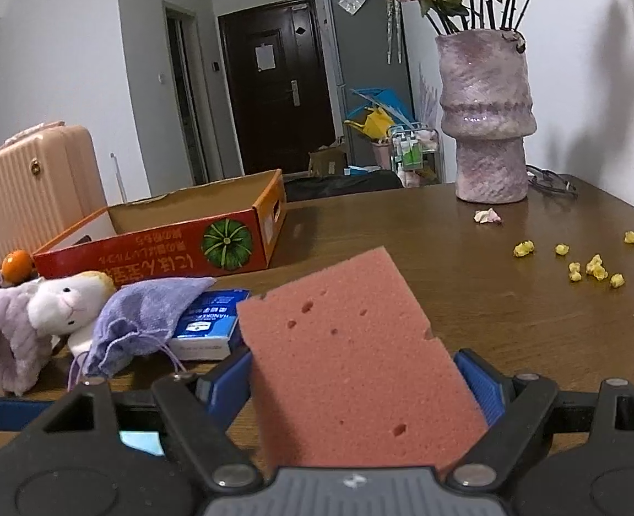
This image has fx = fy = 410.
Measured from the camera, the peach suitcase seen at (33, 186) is 23.1 inches away.
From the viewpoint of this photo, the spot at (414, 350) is 4.8 inches away.
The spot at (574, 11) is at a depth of 18.5 inches.
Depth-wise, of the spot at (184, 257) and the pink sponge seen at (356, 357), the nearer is the pink sponge seen at (356, 357).
